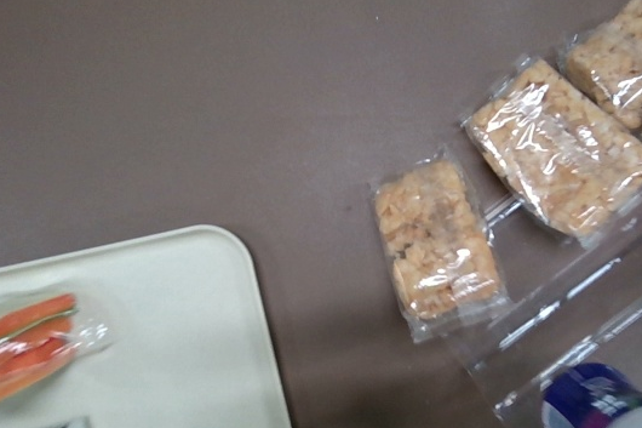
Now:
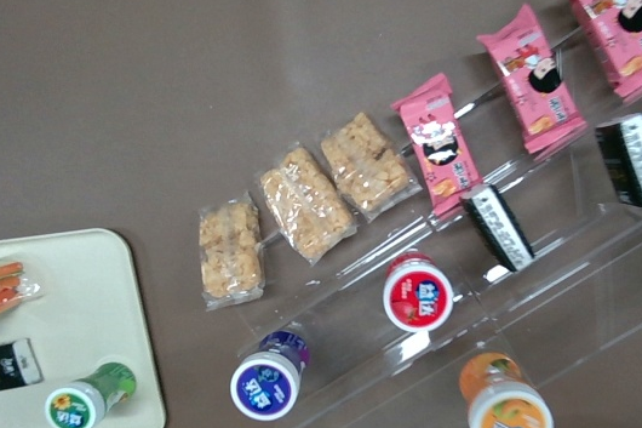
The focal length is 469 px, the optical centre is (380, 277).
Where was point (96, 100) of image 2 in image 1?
[192, 23]
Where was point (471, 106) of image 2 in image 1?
out of view
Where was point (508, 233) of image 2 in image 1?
out of view
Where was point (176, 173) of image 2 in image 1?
[323, 129]
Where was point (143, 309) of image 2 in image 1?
[273, 354]
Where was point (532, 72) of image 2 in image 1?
out of view
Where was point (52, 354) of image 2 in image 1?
out of view
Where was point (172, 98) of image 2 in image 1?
[315, 10]
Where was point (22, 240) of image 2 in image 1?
[76, 257]
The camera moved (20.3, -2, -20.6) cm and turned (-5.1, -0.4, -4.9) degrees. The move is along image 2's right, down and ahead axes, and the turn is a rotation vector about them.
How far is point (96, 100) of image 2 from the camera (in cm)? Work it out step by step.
Match in image 1: (192, 23)
Lens distortion: small
Without the rotation = (192, 23) rotated by (5.1, 0.4, 4.9) degrees = (211, -49)
Parallax in y = -49 - 100 = -149 px
Pixels from centre = -49 - 277 = -326 px
Depth = (focal length * move down - pixels from centre * move ahead) / parallax = (469 * (-2) - (-326) * (-20.6)) / (-149) = (-938 - 6715.6) / (-149) = -7653.6 / (-149) = 51.4 cm
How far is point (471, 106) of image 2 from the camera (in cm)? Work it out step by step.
Match in image 1: out of view, so can't triangulate
Depth by eye ~ 49.4 cm
